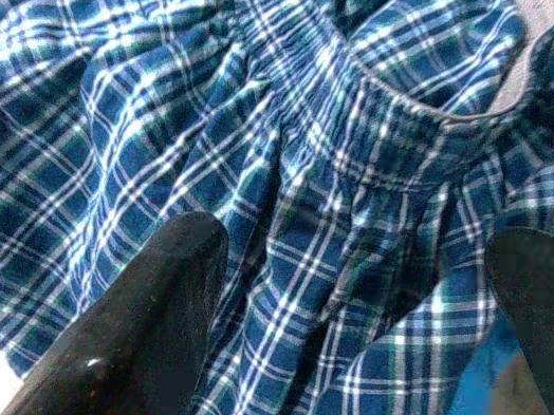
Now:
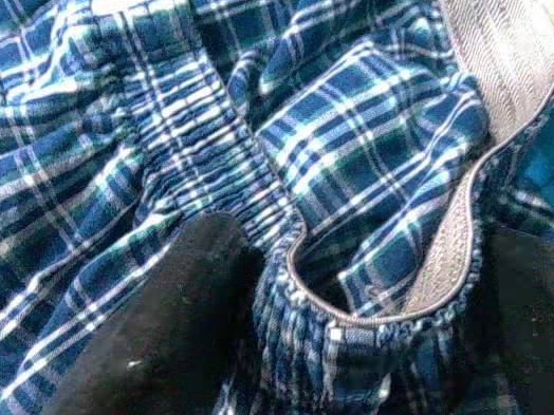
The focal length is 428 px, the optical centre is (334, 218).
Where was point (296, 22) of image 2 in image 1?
out of view
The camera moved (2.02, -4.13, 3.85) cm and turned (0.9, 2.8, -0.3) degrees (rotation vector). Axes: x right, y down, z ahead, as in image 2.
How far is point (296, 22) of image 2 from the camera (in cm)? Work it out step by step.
Match in image 1: out of view, so can't triangulate
Depth by eye: about 10.9 cm
